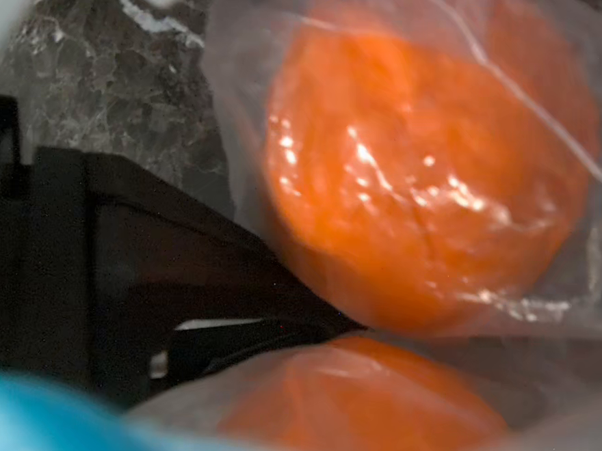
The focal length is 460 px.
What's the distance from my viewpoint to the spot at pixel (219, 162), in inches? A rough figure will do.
8 inches

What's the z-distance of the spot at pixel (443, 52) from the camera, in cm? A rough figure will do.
8 centimeters

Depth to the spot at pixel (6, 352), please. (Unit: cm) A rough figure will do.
7 centimeters

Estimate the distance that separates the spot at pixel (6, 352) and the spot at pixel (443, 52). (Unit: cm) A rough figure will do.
8 centimeters

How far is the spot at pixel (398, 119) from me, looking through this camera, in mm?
77 millimeters

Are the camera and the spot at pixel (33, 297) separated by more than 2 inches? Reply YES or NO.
YES

